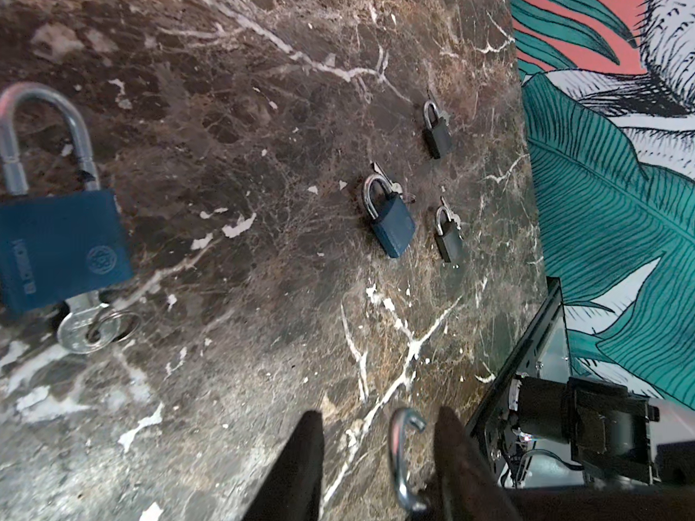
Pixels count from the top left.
Scanning the image from right to left, would you reach the silver padlock shackle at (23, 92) before or after the gripper? after
For the silver padlock shackle to switch to the other side of the gripper, must it move left or right in the camera's view? right
Suppose the picture is rotated 270 degrees clockwise. Is the blue padlock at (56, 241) then in the bottom or top half? bottom
To group a napkin with the blue padlock, which side of the photo, right or left, should it be placed on? left
